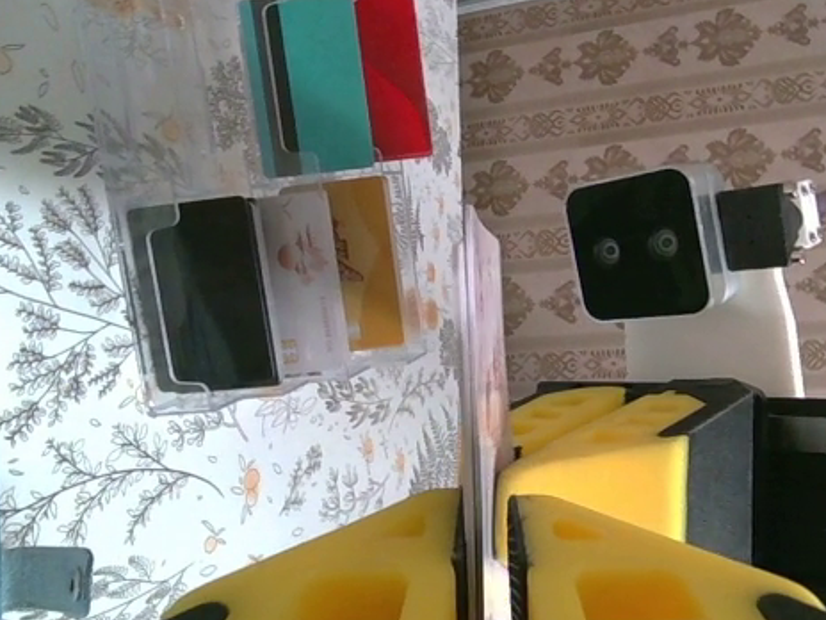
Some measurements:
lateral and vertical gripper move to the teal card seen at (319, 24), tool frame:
left by 8.2 cm / up by 3.3 cm
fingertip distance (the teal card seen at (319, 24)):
29.8 cm
